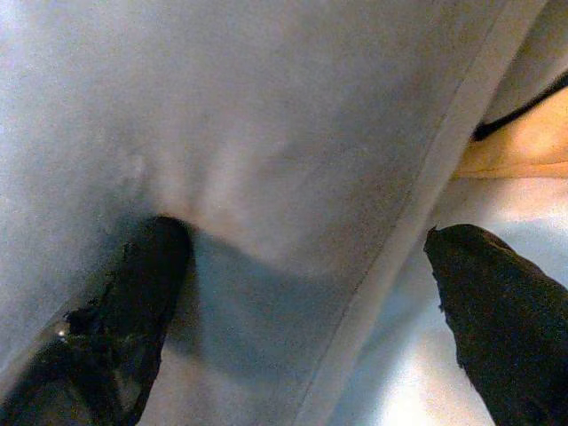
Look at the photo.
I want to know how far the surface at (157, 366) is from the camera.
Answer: Along the camera's viewing axis, the surface at (157, 366) is 75 millimeters out.
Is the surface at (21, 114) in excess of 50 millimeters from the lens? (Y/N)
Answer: Y
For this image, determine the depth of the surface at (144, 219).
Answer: The camera's distance to the surface at (144, 219) comes out to 91 millimeters.
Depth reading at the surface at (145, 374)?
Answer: The scene depth at the surface at (145, 374) is 69 millimeters.
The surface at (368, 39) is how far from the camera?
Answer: The estimated depth of the surface at (368, 39) from the camera is 81 millimeters.
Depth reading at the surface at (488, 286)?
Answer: The surface at (488, 286) is at a depth of 75 millimeters.
